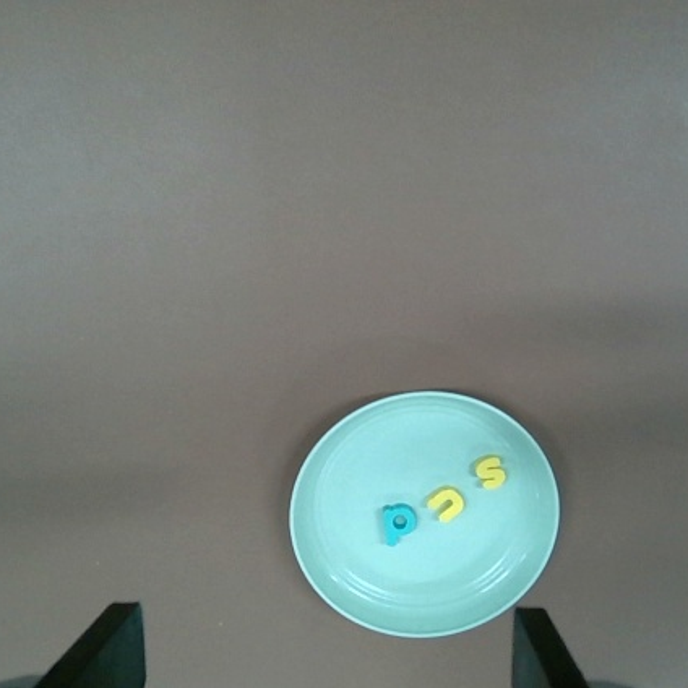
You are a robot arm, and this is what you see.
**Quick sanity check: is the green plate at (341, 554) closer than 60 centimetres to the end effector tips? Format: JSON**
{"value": true}

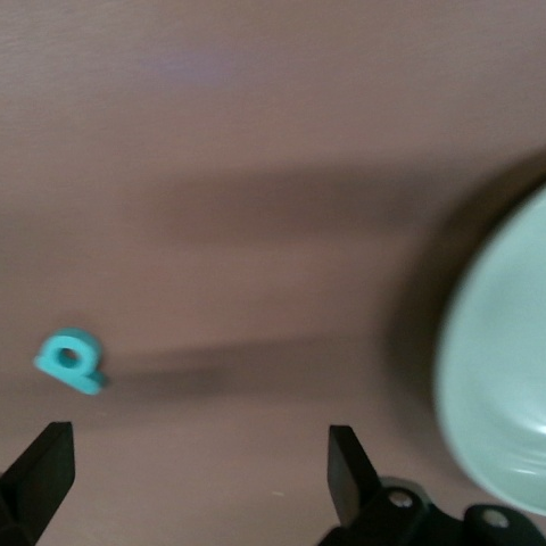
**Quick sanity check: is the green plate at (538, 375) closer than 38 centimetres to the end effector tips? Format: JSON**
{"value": true}

